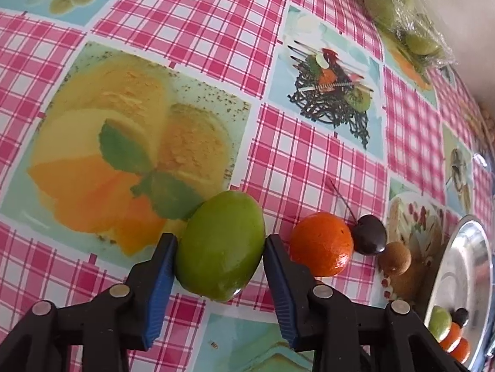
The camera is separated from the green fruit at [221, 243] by one hundred five millimetres.
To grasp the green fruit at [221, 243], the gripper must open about thirty-five millimetres.
